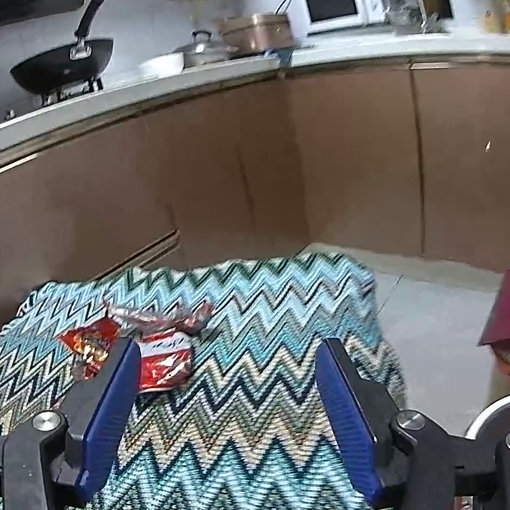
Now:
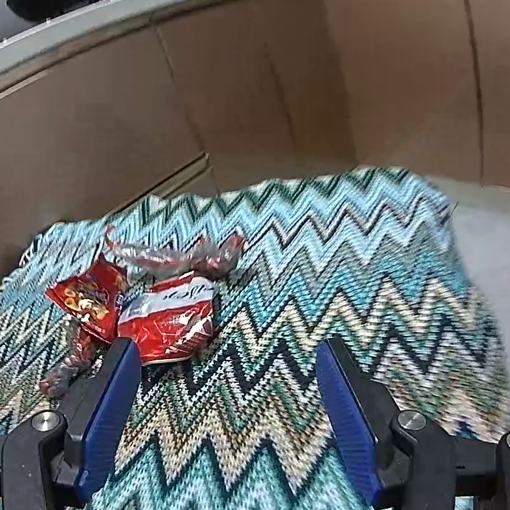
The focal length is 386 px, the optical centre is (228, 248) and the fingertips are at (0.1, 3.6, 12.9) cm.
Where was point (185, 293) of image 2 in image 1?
[169, 344]
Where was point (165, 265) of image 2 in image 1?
[151, 323]
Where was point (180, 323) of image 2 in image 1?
[166, 364]
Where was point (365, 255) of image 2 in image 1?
[303, 319]
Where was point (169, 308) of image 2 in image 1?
[157, 353]
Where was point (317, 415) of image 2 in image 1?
[264, 425]
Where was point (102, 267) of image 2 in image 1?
[106, 322]
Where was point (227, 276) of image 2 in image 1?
[199, 333]
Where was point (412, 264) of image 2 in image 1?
[336, 325]
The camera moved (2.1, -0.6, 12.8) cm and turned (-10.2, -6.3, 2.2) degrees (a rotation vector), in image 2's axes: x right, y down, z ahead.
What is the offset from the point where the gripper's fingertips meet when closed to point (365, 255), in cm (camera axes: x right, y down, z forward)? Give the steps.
Match in image 1: (303, 319)
Lens distortion: too large to triangulate
Depth ≈ 34.7 cm
Right of the camera ≈ 12.9 cm
Down from the camera ≈ 0.7 cm
From the fingertips = (right, down, depth) - fingertips = (12.9, 0.7, 34.7) - (0.1, 3.6, 12.9) = (12.8, -2.9, 21.8) cm
Between the fingers? no
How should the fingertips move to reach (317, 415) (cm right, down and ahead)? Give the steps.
Match in image 1: (264, 425)
Lens distortion: too large to triangulate
Depth ≈ 23.6 cm
Right of the camera ≈ 5.9 cm
Down from the camera ≈ 11.1 cm
From the fingertips = (right, down, depth) - fingertips = (5.9, 11.1, 23.6) - (0.1, 3.6, 12.9) = (5.8, 7.5, 10.7) cm
Between the fingers? no
